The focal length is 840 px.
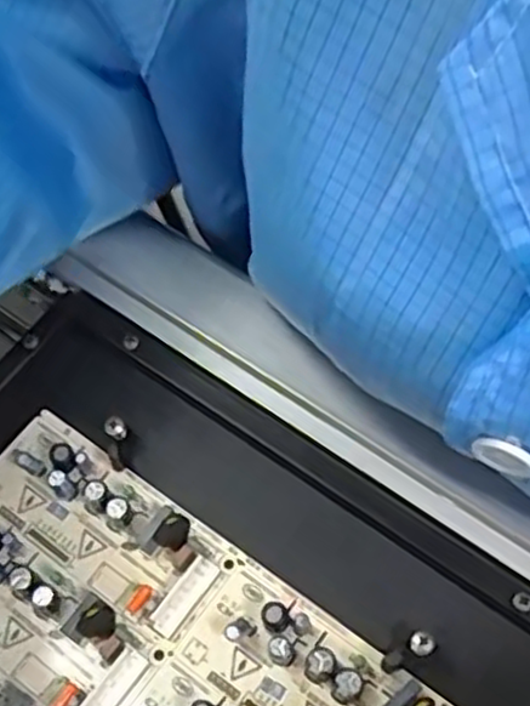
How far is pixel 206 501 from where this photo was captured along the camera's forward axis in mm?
326

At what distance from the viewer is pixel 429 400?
0.26m

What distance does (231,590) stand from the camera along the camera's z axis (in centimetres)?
30.7

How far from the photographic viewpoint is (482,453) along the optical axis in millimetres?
256

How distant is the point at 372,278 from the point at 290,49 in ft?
0.22

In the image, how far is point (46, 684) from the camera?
11.39 inches

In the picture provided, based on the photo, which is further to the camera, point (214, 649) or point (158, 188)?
point (158, 188)

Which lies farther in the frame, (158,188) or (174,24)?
(158,188)

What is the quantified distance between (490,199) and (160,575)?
0.18 m

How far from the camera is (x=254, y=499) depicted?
326 millimetres

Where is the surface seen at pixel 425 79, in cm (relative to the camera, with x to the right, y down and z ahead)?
(4.0, -6.9, 22.4)

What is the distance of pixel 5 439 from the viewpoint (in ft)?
1.10

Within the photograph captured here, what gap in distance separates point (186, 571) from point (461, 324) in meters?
0.14

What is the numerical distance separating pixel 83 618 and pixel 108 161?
0.18 m

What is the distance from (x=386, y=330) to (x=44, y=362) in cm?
15.8

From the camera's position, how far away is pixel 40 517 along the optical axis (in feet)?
1.05

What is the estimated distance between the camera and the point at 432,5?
0.715 feet

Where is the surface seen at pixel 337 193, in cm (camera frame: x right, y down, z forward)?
(2.0, -4.5, 24.5)

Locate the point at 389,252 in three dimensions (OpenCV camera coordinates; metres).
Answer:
(0.035, -0.028, 0.245)

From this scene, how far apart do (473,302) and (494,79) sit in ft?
0.19
